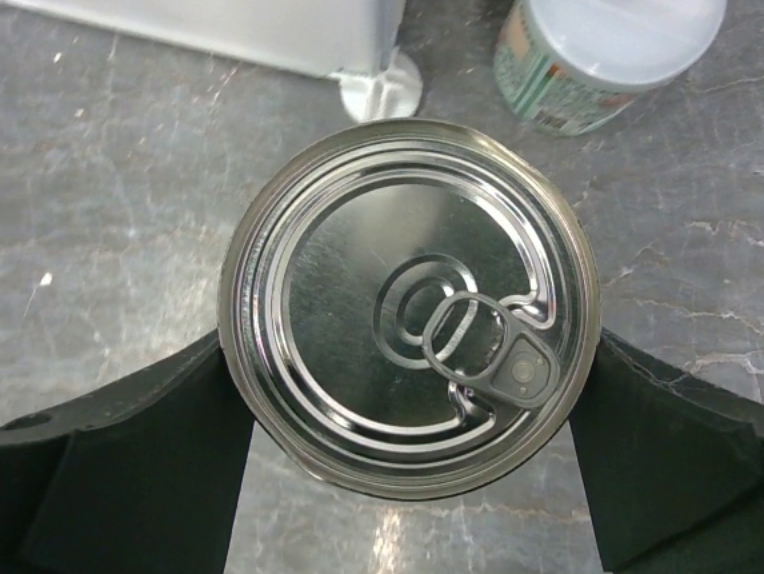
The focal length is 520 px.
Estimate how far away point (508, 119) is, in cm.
23.7
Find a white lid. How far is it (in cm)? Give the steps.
Location: (630, 15)
Endpoints: (531, 19), (722, 19)
Span in the image = 722 − 531 = 191 px
True span ≈ 6.4 cm
Depth = focal length × true span / span in the image = 520 × 6.4 / 191 = 17.4 cm
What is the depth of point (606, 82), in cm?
17.1
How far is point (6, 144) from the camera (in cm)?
22.2
